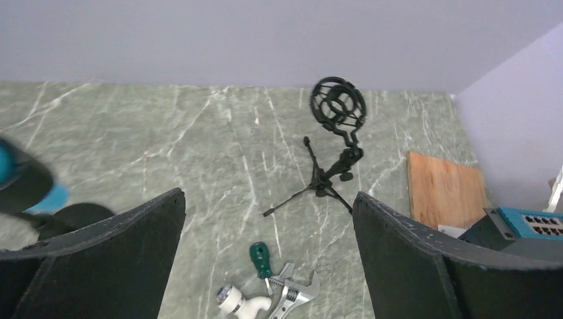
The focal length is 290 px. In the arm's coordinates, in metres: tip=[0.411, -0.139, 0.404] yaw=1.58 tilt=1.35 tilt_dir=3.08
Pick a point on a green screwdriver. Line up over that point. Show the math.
Green screwdriver: pixel (259, 248)
Where the gripper would land: (208, 266)
Error right in the image ~ 0.078 m
Error up in the image ~ 0.028 m
Image right, in the arm's axes = (cos(yaw), sin(yaw)) = (cos(1.58), sin(1.58)) = (-0.009, 1.000)
Image up, in the arm's axes = (-sin(yaw), cos(yaw)) = (-1.000, -0.009)
Move = error right * image right + error up * image up = 0.078 * (-0.009, 1.000) + 0.028 * (-1.000, -0.009) = (-0.029, 0.078) m
New position = tip + move = (0.411, -0.139) + (-0.029, 0.078) = (0.382, -0.061) m
Distance to move = sqrt((-0.029)**2 + 0.078**2) = 0.083 m
Lined up already (within 0.02 m)? 0.083 >= 0.02, so no
